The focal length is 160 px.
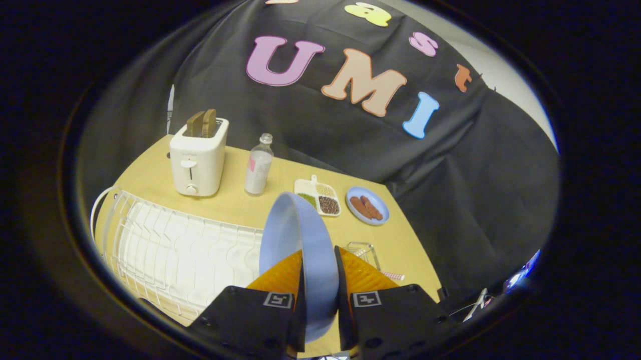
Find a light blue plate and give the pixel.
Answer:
[296, 234]

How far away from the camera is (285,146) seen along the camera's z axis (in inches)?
30.54

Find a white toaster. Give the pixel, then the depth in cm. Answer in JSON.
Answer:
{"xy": [198, 155], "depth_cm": 28.0}

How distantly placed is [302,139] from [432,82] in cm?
82.5

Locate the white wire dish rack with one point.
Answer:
[170, 249]

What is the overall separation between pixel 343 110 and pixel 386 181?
0.56 meters

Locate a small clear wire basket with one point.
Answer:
[364,251]

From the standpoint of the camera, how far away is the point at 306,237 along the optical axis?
11.3cm

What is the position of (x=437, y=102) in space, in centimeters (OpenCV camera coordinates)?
(64.2, -54.8, 63.9)

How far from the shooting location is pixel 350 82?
1.908 ft

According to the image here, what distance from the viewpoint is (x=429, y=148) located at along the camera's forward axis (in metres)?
0.83

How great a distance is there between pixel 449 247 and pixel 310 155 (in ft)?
3.50

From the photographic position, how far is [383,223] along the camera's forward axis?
56.3 cm

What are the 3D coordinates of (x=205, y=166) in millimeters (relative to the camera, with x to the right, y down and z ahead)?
(-277, -52, 307)

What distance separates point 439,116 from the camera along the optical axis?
27.49 inches

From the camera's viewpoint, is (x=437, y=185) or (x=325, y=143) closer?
(x=325, y=143)

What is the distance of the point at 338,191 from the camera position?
0.65 m

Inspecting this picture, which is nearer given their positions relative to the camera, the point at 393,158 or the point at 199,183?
the point at 199,183

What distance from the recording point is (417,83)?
0.58 m

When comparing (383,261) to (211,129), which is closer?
(211,129)

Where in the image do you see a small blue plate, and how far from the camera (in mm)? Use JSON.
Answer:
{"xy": [368, 206], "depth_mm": 614}

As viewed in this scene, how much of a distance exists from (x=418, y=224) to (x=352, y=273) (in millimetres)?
1118

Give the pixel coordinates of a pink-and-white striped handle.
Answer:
(394, 276)
